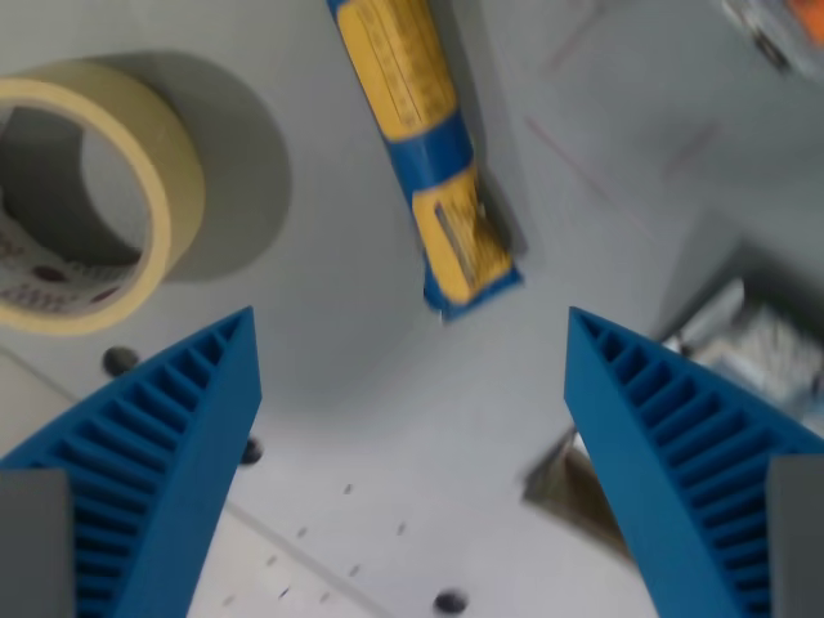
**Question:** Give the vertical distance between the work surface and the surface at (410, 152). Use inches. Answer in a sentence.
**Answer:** Measured up from the work surface, the surface at (410, 152) is at 1.2 inches.

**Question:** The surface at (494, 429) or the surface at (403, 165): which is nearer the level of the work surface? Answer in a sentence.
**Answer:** Of the surface at (494, 429) and the surface at (403, 165), the surface at (494, 429) is lower.

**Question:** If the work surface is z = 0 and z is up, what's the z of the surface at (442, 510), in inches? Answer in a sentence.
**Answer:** Relative to the work surface, the height of the surface at (442, 510) is 0.0 inches.

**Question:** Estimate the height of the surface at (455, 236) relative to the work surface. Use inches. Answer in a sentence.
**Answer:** The surface at (455, 236) is 1.3 inches above the work surface.

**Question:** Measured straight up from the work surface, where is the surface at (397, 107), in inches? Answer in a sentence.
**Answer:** Measured up from the work surface, the surface at (397, 107) is at 1.3 inches.

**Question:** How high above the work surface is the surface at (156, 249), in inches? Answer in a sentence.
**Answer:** The surface at (156, 249) is 1.9 inches above the work surface.

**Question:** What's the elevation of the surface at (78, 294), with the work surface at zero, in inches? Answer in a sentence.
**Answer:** Relative to the work surface, the height of the surface at (78, 294) is 1.2 inches.

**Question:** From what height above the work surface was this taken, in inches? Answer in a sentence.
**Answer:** The lens's height over the work surface is 12.7 inches.

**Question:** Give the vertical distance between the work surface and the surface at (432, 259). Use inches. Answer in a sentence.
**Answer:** Relative to the work surface, the height of the surface at (432, 259) is 1.1 inches.

